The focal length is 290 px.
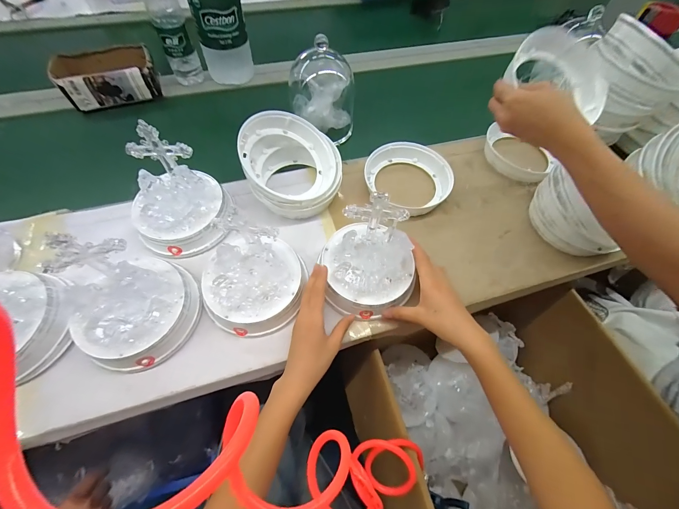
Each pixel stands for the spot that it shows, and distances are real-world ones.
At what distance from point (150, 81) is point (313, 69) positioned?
1.163 feet

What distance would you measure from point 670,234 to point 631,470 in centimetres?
45.4

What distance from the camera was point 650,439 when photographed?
46.7cm

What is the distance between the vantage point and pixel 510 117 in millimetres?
395

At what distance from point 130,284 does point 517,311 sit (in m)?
0.742

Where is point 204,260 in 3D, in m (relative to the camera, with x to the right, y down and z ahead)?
(-0.217, 0.009, 0.471)

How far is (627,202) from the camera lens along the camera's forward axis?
1.057ft

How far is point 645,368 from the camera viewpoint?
566mm

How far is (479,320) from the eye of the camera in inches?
25.41

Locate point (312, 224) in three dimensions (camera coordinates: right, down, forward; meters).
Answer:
(-0.047, -0.051, 0.502)

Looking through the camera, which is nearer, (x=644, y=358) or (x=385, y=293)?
(x=385, y=293)

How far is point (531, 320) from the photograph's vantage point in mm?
640

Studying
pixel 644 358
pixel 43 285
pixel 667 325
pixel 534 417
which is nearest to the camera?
pixel 534 417

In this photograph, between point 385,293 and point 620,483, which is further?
point 620,483

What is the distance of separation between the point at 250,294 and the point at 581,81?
59.0cm

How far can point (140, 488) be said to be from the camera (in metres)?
0.597

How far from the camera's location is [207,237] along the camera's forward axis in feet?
1.495

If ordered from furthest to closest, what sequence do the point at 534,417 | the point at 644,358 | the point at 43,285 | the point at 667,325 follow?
the point at 667,325
the point at 644,358
the point at 43,285
the point at 534,417

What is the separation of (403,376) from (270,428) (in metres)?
0.383

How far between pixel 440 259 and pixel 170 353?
417 mm

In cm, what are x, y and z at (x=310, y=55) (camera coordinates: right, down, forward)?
(-5.0, -34.5, 50.9)

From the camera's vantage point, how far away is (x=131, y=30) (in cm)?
90.9

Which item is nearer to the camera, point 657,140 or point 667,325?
point 657,140
